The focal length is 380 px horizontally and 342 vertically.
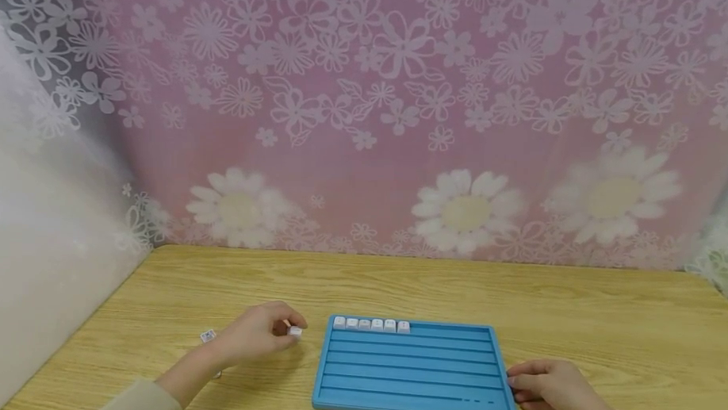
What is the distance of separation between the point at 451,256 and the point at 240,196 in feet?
1.300

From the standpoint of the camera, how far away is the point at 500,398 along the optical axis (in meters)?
0.444

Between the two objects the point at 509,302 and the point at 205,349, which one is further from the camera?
the point at 509,302

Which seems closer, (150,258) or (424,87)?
(424,87)

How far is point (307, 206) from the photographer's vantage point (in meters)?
0.656

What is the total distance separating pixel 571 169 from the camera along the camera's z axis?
0.592 metres

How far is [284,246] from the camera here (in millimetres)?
719

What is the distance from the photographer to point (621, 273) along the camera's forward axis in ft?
2.210

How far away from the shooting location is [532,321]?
1.857ft

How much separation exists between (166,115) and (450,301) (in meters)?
0.538

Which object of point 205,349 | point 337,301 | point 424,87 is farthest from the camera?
point 337,301

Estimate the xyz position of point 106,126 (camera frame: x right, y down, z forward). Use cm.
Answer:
(-38.8, -13.2, 57.2)

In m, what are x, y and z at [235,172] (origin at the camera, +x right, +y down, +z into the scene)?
(-0.214, -0.060, 0.631)

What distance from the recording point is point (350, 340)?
0.517m

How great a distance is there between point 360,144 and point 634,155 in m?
0.402

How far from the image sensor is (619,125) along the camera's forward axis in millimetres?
547

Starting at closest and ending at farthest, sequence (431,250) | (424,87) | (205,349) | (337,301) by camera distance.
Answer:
(205,349) < (424,87) < (337,301) < (431,250)

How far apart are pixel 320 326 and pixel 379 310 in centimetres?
9.6

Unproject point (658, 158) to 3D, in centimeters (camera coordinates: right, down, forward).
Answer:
(43.0, -7.5, 57.3)

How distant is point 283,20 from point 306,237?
38.9 centimetres

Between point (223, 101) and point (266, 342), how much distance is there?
1.217 feet

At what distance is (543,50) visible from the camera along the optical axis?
0.500 meters

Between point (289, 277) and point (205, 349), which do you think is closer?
point (205, 349)
